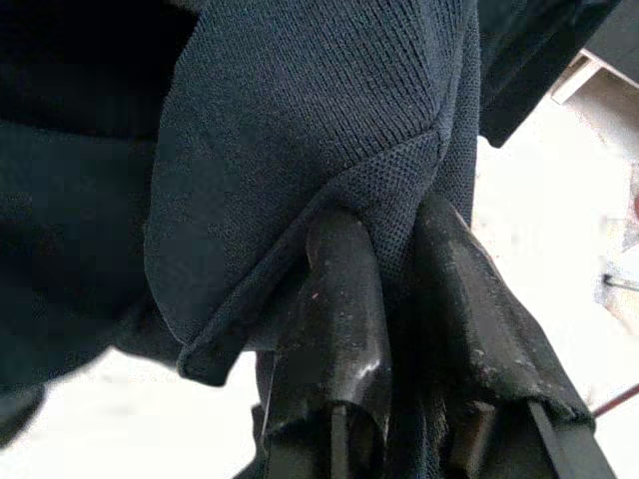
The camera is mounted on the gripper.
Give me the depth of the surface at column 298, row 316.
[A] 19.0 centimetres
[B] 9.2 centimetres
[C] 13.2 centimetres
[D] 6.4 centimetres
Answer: D
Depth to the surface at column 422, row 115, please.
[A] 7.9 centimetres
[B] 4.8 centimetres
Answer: A
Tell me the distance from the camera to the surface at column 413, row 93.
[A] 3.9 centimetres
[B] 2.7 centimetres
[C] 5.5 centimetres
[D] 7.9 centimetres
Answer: D
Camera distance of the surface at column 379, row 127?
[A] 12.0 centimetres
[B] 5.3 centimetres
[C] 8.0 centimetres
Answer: C
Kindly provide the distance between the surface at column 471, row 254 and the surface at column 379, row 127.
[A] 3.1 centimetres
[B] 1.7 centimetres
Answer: A
